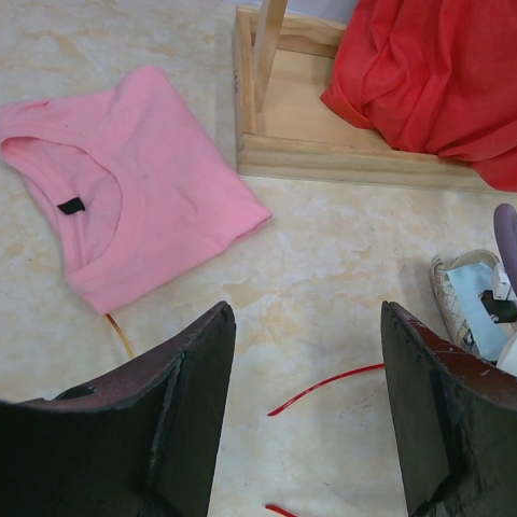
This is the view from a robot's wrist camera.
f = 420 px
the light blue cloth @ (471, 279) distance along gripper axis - 21 centimeters
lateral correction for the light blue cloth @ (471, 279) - Right
